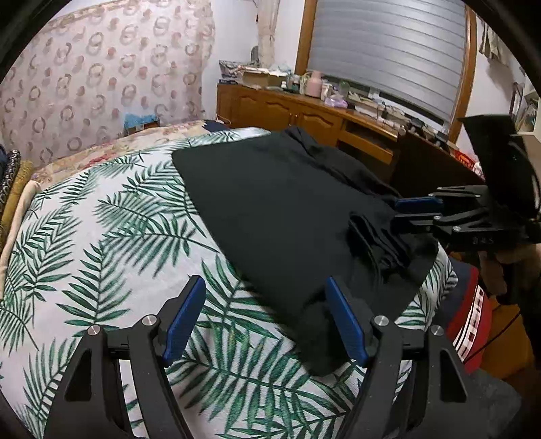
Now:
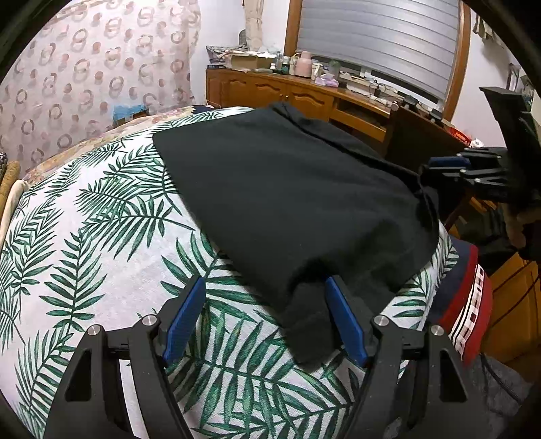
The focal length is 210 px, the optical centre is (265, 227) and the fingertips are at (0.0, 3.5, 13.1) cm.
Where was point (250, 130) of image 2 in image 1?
[264, 154]
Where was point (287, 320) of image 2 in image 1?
[301, 335]
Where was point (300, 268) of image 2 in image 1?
[319, 291]
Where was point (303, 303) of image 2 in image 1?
[314, 317]
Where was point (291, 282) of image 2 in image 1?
[307, 301]
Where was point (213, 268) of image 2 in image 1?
[237, 289]
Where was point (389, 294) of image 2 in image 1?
[392, 314]
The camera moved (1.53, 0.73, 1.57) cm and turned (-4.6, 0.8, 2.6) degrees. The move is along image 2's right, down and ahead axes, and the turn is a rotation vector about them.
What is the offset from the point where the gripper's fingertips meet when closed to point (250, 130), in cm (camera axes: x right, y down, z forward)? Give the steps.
Match in image 1: (264, 154)
Lens distortion: too large to triangulate
Depth by eye ~ 26.4 cm
Right of the camera ~ -2.1 cm
Down from the camera ~ -13.2 cm
Offset = (right, down, depth) - fingertips = (-2.1, -13.2, 26.4) - (0.0, 3.5, 13.1) = (-2.1, -16.7, 13.3) cm
Would closing now pinch that exact spot? no
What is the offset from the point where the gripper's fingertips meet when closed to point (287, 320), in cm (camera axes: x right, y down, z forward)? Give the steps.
Match in image 1: (301, 335)
Lens distortion: too large to triangulate
Depth by eye ~ 11.1 cm
Right of the camera ~ 1.2 cm
Down from the camera ~ 5.3 cm
Offset = (right, down, depth) - fingertips = (1.2, 5.3, 11.1) - (0.0, 3.5, 13.1) = (1.2, 1.8, -2.0) cm
Would closing now pinch that exact spot? maybe
